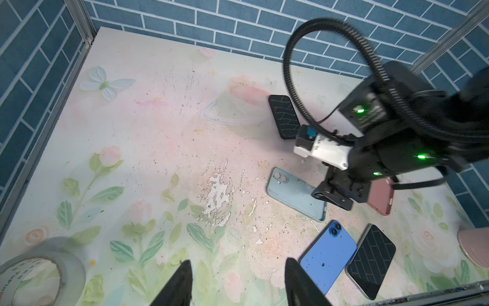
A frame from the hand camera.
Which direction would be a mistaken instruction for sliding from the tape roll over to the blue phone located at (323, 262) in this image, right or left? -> Left
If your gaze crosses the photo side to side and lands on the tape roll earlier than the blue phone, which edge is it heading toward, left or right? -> Right
